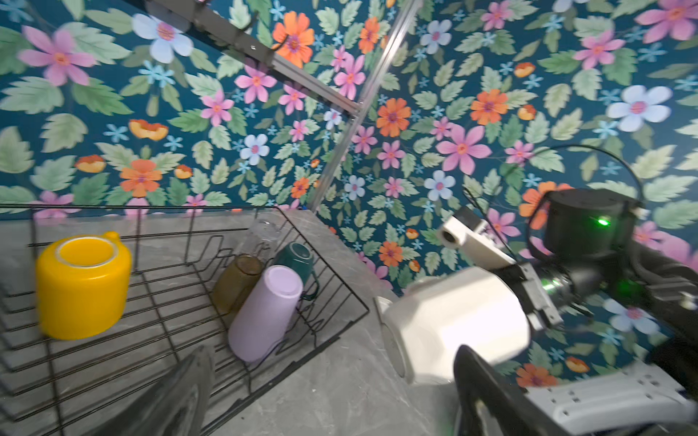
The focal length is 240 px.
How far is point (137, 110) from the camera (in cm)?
45.3
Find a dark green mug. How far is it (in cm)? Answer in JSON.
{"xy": [294, 256], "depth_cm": 44.6}
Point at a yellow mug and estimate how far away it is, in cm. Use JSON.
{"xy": [83, 265], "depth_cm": 27.0}
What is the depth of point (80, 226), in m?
0.45
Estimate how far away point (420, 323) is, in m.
0.21
